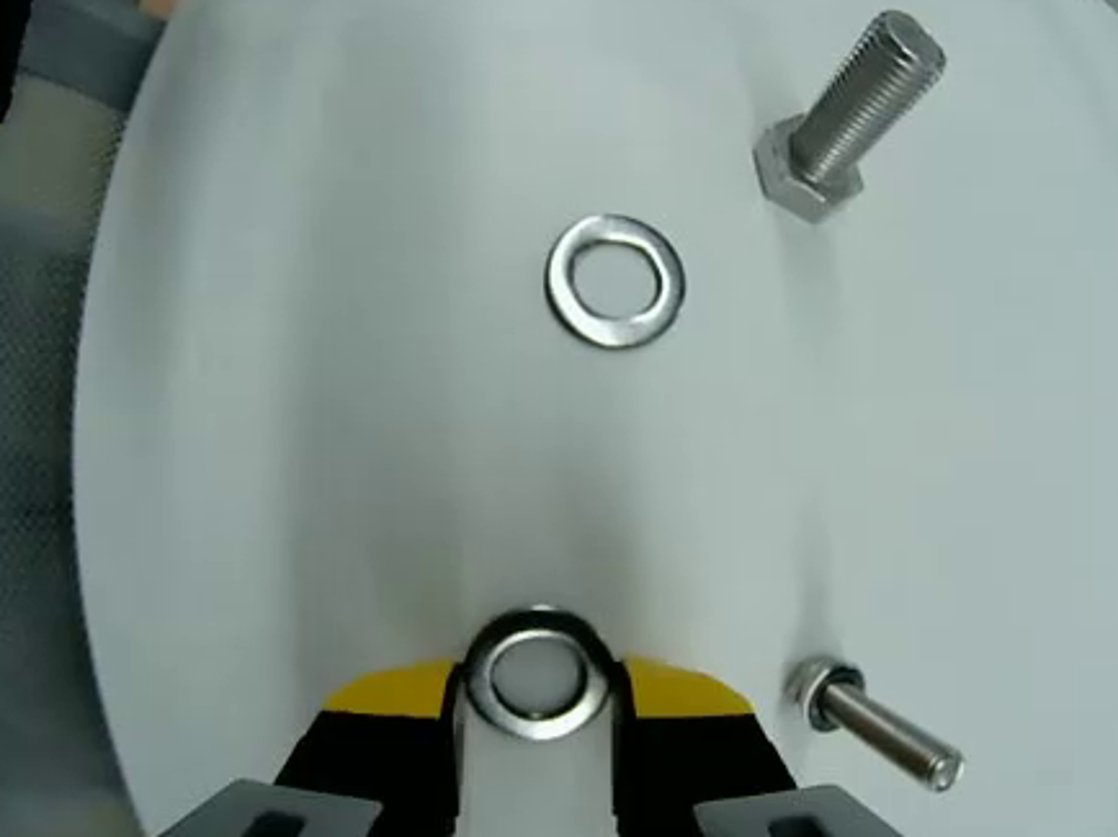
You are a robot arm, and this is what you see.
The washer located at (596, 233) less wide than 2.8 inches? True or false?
true
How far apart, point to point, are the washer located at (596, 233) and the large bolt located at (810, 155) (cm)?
6.3 centimetres
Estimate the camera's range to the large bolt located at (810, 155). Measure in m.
0.117 metres
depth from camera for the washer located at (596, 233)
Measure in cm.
13.4 centimetres
